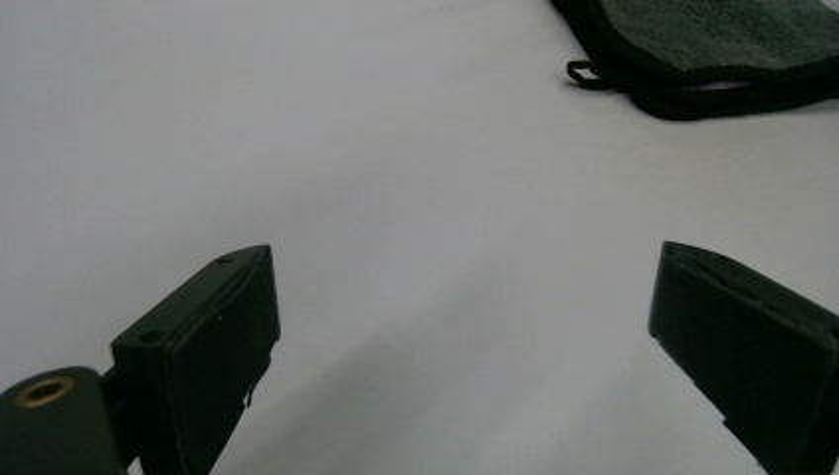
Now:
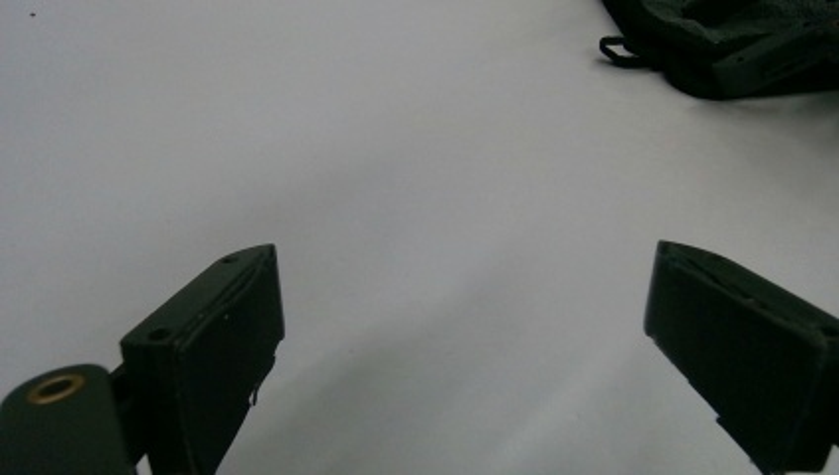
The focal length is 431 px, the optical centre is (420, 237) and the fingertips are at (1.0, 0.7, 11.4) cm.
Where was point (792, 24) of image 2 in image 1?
[750, 50]
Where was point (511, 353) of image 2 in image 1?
[501, 359]
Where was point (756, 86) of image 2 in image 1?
[715, 107]
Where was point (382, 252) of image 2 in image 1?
[369, 259]
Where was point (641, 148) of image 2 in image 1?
[610, 167]
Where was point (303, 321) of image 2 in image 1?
[294, 328]
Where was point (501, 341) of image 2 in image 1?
[491, 347]
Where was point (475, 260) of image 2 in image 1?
[460, 268]
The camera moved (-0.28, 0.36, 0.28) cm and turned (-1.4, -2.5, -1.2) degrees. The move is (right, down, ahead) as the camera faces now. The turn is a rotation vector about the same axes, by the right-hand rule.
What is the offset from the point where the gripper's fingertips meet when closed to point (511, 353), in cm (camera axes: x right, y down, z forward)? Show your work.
Match in image 1: (501, 359)
Lens distortion: small
With the camera's turn undone = (501, 359) rotated by (1.4, 2.5, 1.2) degrees = (518, 351)
Disparity in x = 518 - 511 = 7 px, too small to triangulate
Depth by eye: about 14.0 cm
Right of the camera = (x - centre x) * depth / focal length = (511 - 420) * 14.0 / 431 = 3.0 cm
Down from the camera = (y - centre y) * depth / focal length = (353 - 237) * 14.0 / 431 = 3.8 cm
From the fingertips = (right, down, depth) - fingertips = (3.0, 3.8, 14.0) - (1.0, 0.7, 11.4) = (2.0, 3.1, 2.6) cm
Between the fingers? no
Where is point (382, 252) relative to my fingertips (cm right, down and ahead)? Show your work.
Match in image 1: (369, 259)
Lens distortion: small
With the camera's turn undone = (369, 259) rotated by (1.4, 2.5, 1.2) degrees = (388, 248)
Disparity in x = 388 - 382 = 6 px, too small to triangulate
Depth by eye: about 15.8 cm
Right of the camera = (x - centre x) * depth / focal length = (382 - 420) * 15.8 / 431 = -1.4 cm
Down from the camera = (y - centre y) * depth / focal length = (252 - 237) * 15.8 / 431 = 0.5 cm
From the fingertips = (right, down, depth) - fingertips = (-1.4, 0.5, 15.8) - (1.0, 0.7, 11.4) = (-2.4, -0.2, 4.4) cm
Between the fingers? no
